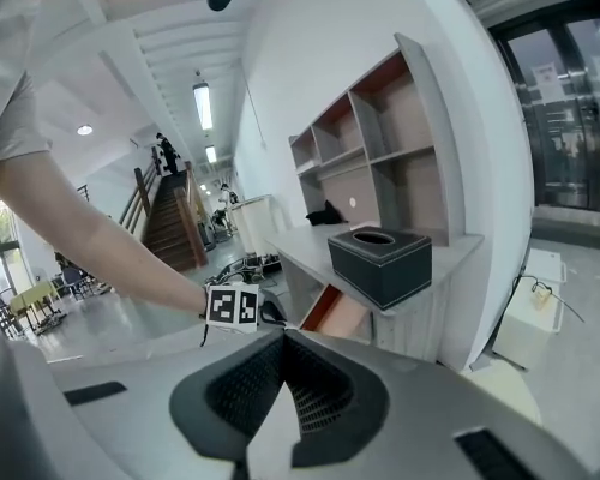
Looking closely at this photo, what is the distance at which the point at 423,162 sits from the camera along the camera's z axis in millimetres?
551

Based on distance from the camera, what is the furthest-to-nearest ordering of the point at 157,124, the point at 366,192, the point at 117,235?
1. the point at 157,124
2. the point at 366,192
3. the point at 117,235

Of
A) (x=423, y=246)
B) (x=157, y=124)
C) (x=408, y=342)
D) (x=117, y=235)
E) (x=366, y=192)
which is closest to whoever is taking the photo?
(x=117, y=235)

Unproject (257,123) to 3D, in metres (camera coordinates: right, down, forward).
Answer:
(-0.505, -1.443, 1.972)

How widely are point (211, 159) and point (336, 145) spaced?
13.247ft

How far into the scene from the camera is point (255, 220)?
2054mm

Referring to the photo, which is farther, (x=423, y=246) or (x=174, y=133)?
(x=174, y=133)

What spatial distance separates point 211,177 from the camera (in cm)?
406.3

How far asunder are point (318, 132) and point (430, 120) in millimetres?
591

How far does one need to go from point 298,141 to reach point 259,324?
108.6cm

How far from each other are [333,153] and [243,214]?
147.3 cm

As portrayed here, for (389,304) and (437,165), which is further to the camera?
(437,165)

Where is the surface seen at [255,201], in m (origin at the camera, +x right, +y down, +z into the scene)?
(-0.510, -0.448, 2.005)

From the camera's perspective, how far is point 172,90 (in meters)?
1.770

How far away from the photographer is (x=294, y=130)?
1.288 m

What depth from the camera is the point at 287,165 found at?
5.387ft

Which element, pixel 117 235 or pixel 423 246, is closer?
pixel 117 235

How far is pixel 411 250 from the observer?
28.2 cm

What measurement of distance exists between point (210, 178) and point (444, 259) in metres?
4.749

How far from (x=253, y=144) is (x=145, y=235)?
3.074 metres

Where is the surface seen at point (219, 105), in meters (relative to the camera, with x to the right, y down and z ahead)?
(-1.402, -2.421, 2.613)

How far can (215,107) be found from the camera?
2.639 meters

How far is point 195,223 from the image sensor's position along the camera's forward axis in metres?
2.748
